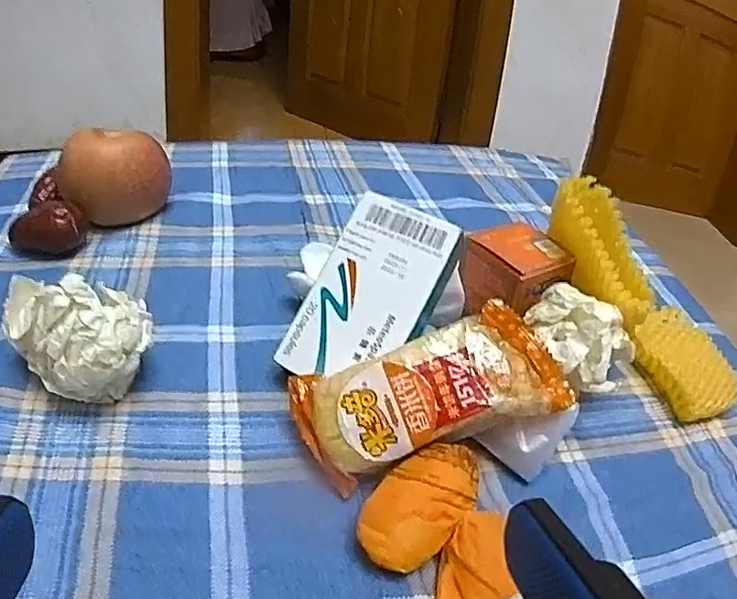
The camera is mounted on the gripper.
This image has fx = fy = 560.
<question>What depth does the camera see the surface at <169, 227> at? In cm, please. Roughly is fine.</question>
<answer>35</answer>
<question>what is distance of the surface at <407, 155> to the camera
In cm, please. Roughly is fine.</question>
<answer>50</answer>
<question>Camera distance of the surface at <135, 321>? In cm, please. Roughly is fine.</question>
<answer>22</answer>
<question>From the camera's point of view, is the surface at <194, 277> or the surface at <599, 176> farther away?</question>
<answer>surface at <599, 176></answer>
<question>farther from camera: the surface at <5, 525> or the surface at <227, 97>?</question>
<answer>surface at <227, 97></answer>
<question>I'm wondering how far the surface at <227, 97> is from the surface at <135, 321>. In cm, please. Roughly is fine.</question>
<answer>260</answer>
